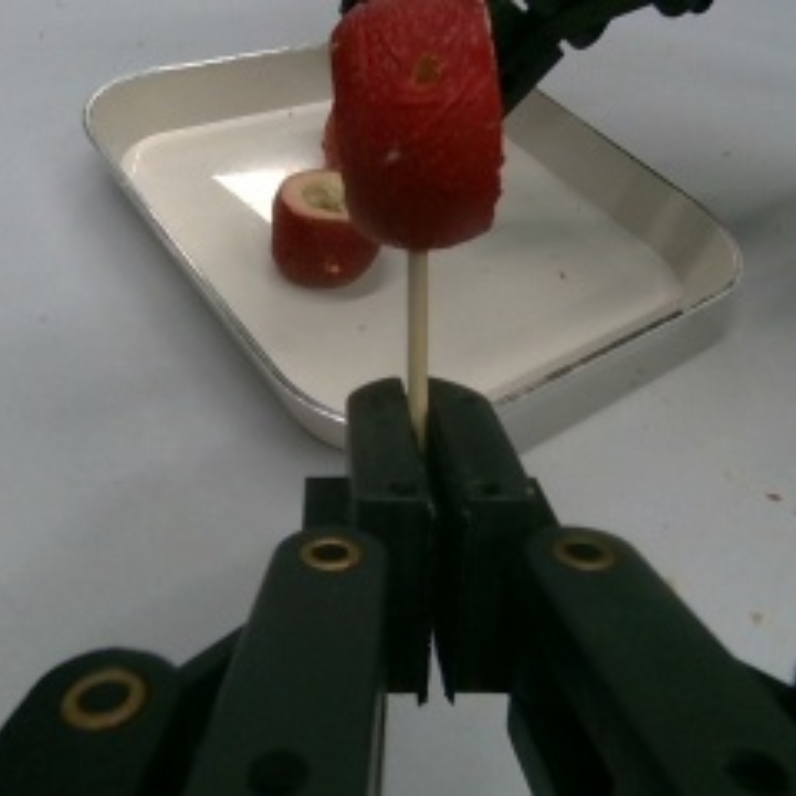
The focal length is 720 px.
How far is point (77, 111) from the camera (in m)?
0.229
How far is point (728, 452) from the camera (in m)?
0.177
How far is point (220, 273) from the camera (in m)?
0.186
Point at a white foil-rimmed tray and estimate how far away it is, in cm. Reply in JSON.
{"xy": [601, 263], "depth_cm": 21.5}
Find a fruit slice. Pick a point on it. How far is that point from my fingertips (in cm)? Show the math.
Where the fingertips would meet: at (397, 446), depth ≈ 11.4 cm
Fruit slice: at (323, 250), depth ≈ 17.5 cm
Forward = object depth - fingertip depth = 17.5 - 11.4 = 6.1 cm
Right of the fingertips ≈ -1.3 cm
Down from the fingertips ≈ -4.3 cm
Straight-line distance = √(forward² + right² + down²) = √(6.1² + (-1.3)² + (-4.3)²) = 7.6 cm
